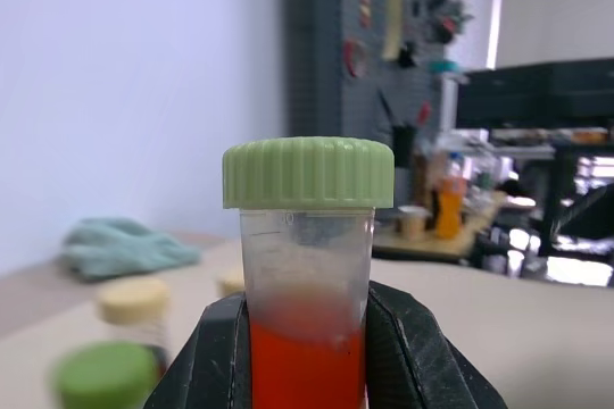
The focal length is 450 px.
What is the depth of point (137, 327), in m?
0.212
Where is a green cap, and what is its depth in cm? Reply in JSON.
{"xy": [315, 170], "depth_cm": 7.0}
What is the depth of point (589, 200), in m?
0.215
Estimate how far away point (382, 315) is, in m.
0.078
